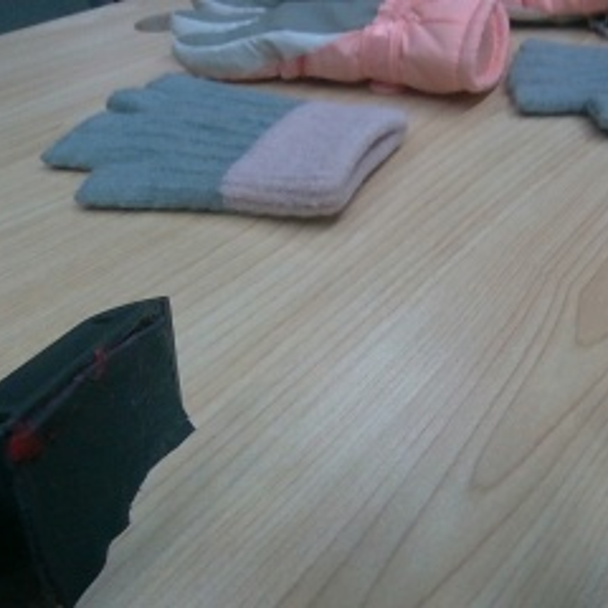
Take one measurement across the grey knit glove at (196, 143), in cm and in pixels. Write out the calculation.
True span ≈ 15.8 cm
Edges: (62, 137), (391, 152)
Apparent span = √((391 - 62)² + (152 - 137)²) = 329 px
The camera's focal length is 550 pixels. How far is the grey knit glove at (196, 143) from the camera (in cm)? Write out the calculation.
Distance from the camera = focal length × true span / apparent span = 550 × 15.8 / 329 = 26.4 cm
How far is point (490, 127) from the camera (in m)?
0.27
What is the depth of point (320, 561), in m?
0.12
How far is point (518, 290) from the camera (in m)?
0.18
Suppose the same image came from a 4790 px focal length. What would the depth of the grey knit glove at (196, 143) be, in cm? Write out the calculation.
Distance from the camera = focal length × true span / apparent span = 4790 × 15.8 / 329 = 230.0 cm
